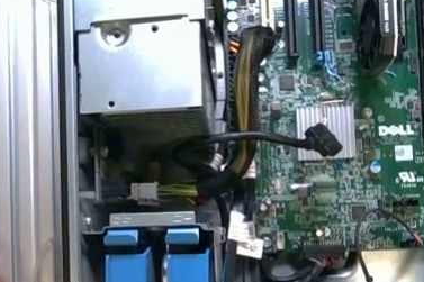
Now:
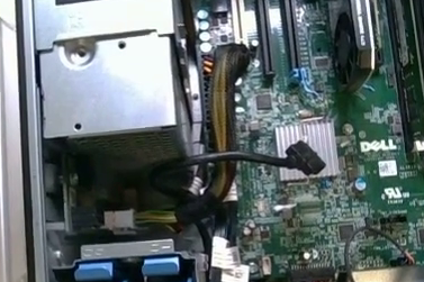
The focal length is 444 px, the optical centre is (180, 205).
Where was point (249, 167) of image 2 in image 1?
[268, 146]
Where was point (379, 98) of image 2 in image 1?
[400, 83]
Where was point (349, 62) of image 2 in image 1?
[372, 48]
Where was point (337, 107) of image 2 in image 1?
[359, 90]
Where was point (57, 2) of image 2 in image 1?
out of view
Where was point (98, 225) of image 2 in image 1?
[125, 195]
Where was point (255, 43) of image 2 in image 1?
[281, 24]
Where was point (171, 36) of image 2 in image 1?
[201, 21]
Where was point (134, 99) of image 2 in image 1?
[164, 80]
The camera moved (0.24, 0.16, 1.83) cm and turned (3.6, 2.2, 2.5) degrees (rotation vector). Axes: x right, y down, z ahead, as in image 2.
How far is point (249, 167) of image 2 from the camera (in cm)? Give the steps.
In image 1: (268, 146)
Lens distortion: small
Corrected for the turn = (268, 146) rotated by (-3.6, -2.2, -2.5) degrees = (248, 171)
Parallax in y = 171 - 167 = 4 px, too small to triangulate
Depth by eye: about 34.9 cm
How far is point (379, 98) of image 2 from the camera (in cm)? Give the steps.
In image 1: (400, 83)
Lens distortion: small
Corrected for the turn = (400, 83) rotated by (-3.6, -2.2, -2.5) degrees = (371, 106)
Parallax in x = 371 - 379 = -8 px, too small to triangulate
Depth by eye: about 34.4 cm
